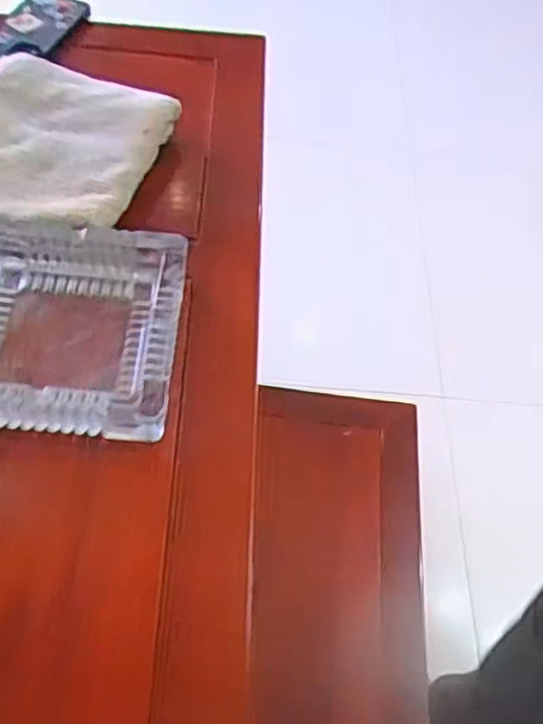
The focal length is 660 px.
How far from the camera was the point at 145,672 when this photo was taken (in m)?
0.45

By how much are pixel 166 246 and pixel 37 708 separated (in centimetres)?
35.6

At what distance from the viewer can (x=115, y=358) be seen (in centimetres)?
51.4

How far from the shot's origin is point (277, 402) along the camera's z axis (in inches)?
34.15

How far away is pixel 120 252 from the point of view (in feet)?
1.80

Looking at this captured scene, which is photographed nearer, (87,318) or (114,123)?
(87,318)

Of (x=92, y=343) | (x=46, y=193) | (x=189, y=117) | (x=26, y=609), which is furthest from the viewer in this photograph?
(x=189, y=117)

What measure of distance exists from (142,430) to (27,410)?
83 mm

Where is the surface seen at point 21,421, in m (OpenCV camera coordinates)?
(-0.177, 0.043, 0.462)

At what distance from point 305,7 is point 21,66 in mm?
296

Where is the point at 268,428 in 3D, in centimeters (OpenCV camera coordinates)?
(-0.3, 8.8, 85.3)

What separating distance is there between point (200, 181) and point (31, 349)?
0.883 feet

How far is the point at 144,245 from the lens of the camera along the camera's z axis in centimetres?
54.5

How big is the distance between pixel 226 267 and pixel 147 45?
35.9 cm

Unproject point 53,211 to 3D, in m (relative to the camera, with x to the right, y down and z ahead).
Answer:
(-0.183, -0.125, 0.567)

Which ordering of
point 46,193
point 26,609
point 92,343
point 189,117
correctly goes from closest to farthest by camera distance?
1. point 26,609
2. point 92,343
3. point 46,193
4. point 189,117

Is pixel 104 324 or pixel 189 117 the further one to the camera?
pixel 189 117

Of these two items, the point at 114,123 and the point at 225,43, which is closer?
the point at 114,123

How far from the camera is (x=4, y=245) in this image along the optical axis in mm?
550

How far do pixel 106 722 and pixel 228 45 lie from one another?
0.75 meters

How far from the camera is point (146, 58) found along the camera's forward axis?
818 millimetres

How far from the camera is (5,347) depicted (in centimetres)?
51.9

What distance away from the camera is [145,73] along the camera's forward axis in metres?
0.82
